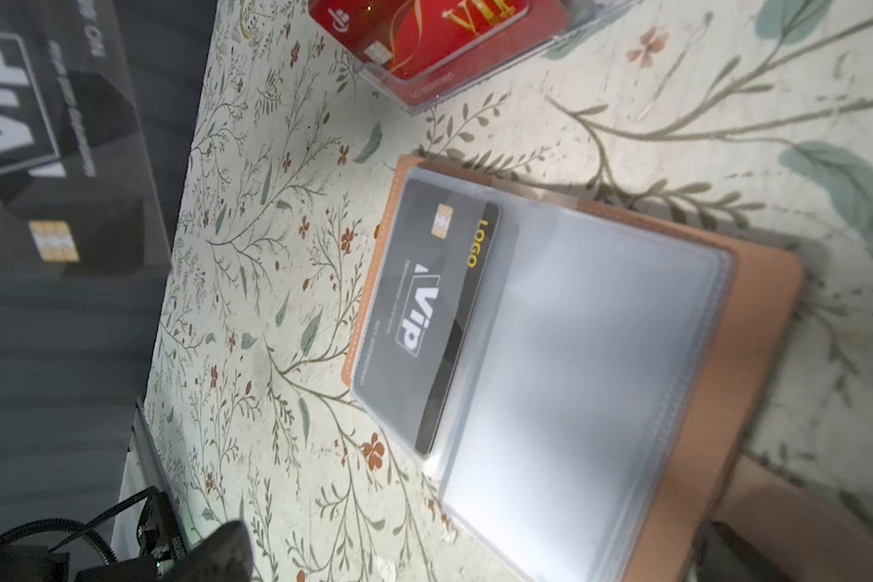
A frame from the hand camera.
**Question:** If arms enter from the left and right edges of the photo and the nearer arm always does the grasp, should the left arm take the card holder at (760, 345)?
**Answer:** no

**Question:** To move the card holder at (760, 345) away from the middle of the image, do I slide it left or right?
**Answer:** right

